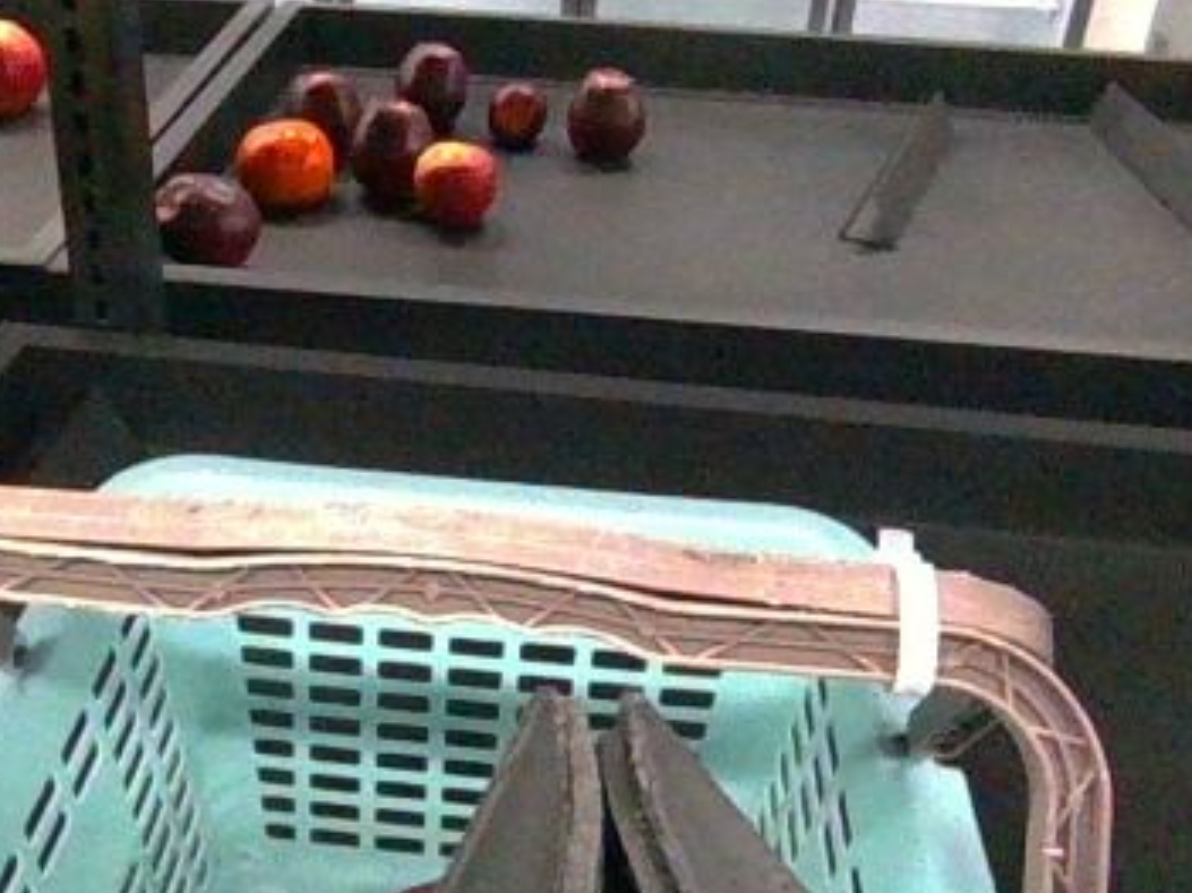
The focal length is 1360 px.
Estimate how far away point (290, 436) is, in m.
0.859
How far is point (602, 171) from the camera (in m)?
1.362
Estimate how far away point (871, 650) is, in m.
0.278
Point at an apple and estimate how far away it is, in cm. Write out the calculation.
Position in the image: (460, 174)
Opposite edges: (458, 140), (458, 225)
Apparent span = 225 - 140 = 85 px
Actual span: about 7.7 cm
Depth = focal length * actual span / apparent span = 1360 * 7.7 / 85 = 123.2 cm
